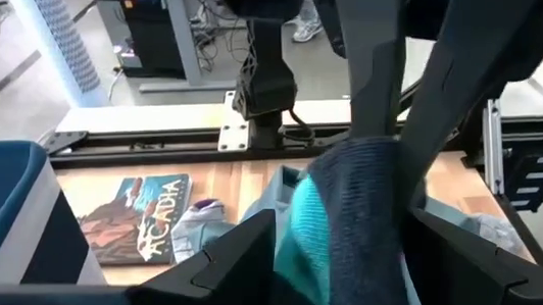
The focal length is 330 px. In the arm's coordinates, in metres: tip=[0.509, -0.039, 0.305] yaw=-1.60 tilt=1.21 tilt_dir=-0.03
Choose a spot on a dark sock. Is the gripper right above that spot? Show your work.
Dark sock: at (358, 222)
Going straight down, the gripper lands at: (339, 221)
Error right in the picture ≈ 0.002 m
Error up in the picture ≈ -0.016 m
Picture right, in the arm's axes = (cos(yaw), sin(yaw)) = (cos(-1.60), sin(-1.60)) = (-0.029, -1.000)
Picture up, in the arm's axes = (-sin(yaw), cos(yaw)) = (1.000, -0.029)
Move = error right * picture right + error up * picture up = 0.002 * (-0.029, -1.000) + (-0.016) * (1.000, -0.029) = (-0.016, -0.002) m
Goal = tip + move = (0.509, -0.039) + (-0.016, -0.002) = (0.493, -0.041) m
Distance to move = sqrt((-0.016)^2 + (-0.002)^2) = 0.016 m
Lined up (within 0.02 m)? 0.016 < 0.02, so yes
